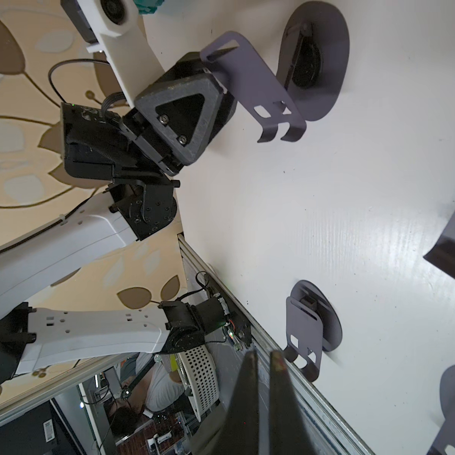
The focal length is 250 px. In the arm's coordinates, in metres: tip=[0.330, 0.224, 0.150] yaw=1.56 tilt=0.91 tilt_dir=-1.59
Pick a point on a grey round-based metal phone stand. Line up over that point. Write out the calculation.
Grey round-based metal phone stand: at (312, 319)
Where the gripper would land: (435, 239)
Gap right in the picture ≈ -0.088 m
Gap up in the picture ≈ -0.134 m
Picture right, in the arm's axes = (cos(yaw), sin(yaw)) = (cos(1.56), sin(1.56)) = (0.011, 1.000)
Picture up, in the arm's axes = (-sin(yaw), cos(yaw)) = (-1.000, 0.011)
Move = gap right × picture right + gap up × picture up = -0.088 × (0.011, 1.000) + (-0.134) × (-1.000, 0.011) = (0.133, -0.089) m
Goal = tip + move = (0.330, 0.224) + (0.133, -0.089) = (0.463, 0.135) m
Distance to move = √(0.133² + (-0.089)²) = 0.160 m
Lined up before the move (within 0.02 m)? 0.160 ≥ 0.02, so no
